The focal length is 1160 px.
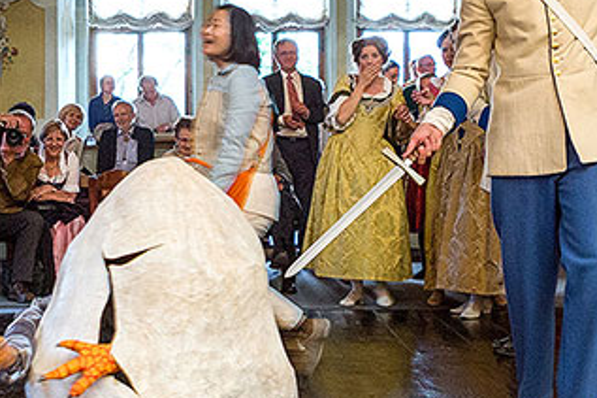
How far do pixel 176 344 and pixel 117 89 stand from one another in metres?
10.9

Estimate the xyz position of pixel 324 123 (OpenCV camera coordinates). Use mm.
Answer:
(140, -396, 6087)

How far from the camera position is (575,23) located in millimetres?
2729

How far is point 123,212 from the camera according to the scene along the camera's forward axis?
218 cm

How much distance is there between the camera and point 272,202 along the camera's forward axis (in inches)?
138

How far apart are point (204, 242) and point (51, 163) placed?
532cm

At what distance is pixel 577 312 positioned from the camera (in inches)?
107

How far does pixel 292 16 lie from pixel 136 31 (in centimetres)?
167

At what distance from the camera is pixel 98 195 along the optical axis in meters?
6.58

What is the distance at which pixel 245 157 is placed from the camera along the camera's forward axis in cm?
358

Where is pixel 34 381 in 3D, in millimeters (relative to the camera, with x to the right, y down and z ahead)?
(-467, 326, 2156)

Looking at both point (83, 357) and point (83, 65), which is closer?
point (83, 357)

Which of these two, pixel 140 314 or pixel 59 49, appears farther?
pixel 59 49

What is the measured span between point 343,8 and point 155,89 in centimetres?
246

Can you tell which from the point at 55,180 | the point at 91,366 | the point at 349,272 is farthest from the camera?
the point at 55,180

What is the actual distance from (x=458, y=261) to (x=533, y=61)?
109 inches

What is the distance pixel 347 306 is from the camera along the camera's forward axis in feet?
19.2

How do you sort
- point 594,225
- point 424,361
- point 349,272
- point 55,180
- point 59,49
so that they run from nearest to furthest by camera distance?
point 594,225
point 424,361
point 349,272
point 55,180
point 59,49

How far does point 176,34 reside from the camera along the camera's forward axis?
1265 centimetres

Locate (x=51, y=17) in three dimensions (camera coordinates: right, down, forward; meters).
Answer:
(-2.35, -1.74, 11.47)

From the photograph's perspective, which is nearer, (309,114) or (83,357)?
(83,357)

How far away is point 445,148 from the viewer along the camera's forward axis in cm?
566

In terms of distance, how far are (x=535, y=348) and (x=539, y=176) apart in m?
0.45
